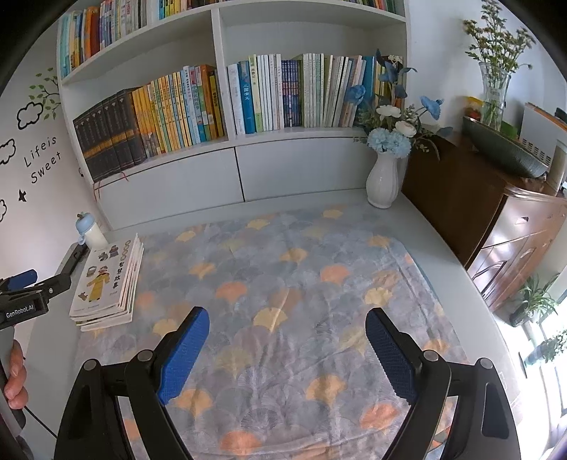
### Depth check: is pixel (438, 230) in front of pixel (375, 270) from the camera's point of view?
Nope

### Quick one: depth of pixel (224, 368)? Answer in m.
In camera coordinates, pixel (224, 368) has a depth of 0.276 m.

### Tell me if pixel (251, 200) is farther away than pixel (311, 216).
Yep

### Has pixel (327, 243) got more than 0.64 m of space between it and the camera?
Nope

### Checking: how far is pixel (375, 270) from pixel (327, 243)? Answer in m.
Going straight from pixel (375, 270) to pixel (327, 243) covers 0.115 m.

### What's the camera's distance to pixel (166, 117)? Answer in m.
The camera sees pixel (166, 117) at a depth of 0.431 m.

